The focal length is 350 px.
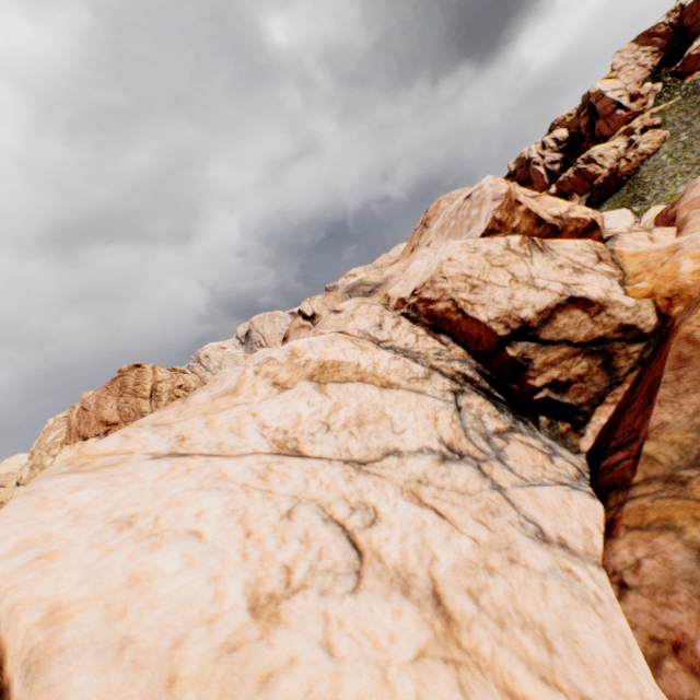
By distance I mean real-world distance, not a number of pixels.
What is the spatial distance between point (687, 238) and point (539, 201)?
8.15 meters

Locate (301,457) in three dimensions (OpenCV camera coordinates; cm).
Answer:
(-109, 242, 785)

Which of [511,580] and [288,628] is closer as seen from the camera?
[288,628]

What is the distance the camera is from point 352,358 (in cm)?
1154

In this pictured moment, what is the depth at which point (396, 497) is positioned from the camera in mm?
7547

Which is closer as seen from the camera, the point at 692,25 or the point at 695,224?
the point at 695,224

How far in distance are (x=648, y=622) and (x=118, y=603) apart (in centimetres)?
774

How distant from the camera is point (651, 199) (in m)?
45.9

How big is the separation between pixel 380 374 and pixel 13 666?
9364mm

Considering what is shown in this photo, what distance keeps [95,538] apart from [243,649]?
2.60m

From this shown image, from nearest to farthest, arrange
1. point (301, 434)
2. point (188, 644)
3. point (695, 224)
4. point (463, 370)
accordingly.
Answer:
1. point (188, 644)
2. point (301, 434)
3. point (463, 370)
4. point (695, 224)

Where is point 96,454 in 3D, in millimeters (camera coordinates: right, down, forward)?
(-5106, 2107, 7059)

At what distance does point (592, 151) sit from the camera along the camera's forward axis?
60812 mm

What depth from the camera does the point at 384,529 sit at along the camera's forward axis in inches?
258

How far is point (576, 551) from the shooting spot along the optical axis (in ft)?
23.2

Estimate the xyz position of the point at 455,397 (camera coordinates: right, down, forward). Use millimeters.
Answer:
(3631, 1637, 12039)

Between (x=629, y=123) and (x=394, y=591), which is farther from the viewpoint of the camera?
(x=629, y=123)

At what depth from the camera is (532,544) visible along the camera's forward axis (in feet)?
23.5

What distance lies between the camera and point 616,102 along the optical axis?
2397 inches

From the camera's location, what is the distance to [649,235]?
1741 cm

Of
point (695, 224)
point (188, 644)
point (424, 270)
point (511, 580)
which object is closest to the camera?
point (188, 644)

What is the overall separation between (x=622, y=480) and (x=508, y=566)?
4327 millimetres

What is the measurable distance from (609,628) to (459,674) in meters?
3.26
